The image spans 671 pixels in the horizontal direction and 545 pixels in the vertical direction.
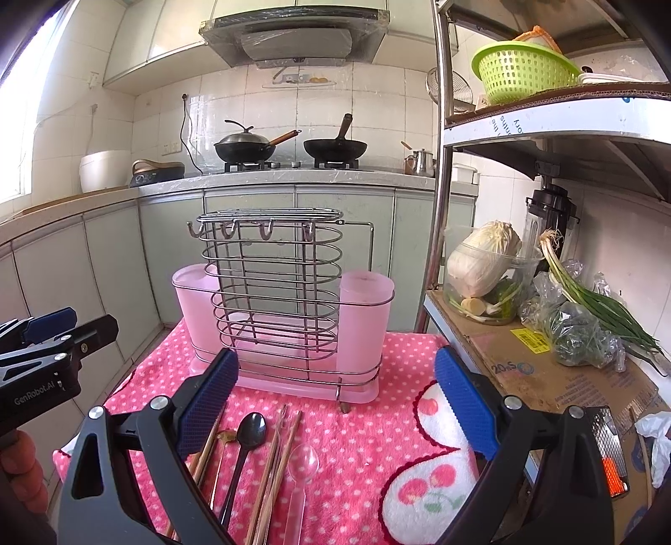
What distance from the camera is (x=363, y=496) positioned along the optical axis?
0.19 meters

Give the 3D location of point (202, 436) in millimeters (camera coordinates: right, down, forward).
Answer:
(-48, 58, 70)

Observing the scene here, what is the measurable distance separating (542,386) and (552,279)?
22.1cm

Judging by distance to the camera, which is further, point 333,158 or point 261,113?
point 261,113

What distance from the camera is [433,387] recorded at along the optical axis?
322 millimetres

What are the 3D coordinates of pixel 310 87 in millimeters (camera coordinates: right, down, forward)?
(-154, -1131, 1244)

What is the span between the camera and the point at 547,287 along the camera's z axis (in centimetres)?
36.7

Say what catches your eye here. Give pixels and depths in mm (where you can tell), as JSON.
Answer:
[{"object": "cabbage bowl", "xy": [486, 263], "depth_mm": 425}, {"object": "grater", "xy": [608, 445]}, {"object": "black spoon", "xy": [250, 430], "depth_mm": 252}, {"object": "pink polka-dot cloth", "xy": [370, 440], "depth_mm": 256}, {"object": "metal shelf", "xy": [559, 120]}, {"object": "wire utensil rack", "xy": [277, 293]}]

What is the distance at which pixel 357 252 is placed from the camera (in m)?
1.05

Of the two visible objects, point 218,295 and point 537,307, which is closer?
point 218,295

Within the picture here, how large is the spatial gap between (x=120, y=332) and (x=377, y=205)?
48.40 inches

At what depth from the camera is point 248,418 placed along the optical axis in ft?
0.88

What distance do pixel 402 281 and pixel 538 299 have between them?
728 mm

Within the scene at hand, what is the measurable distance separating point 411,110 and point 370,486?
171.9 centimetres

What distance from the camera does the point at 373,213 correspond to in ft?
3.27

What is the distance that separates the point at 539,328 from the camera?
1.209 feet

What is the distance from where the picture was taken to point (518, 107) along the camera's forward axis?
0.748 ft
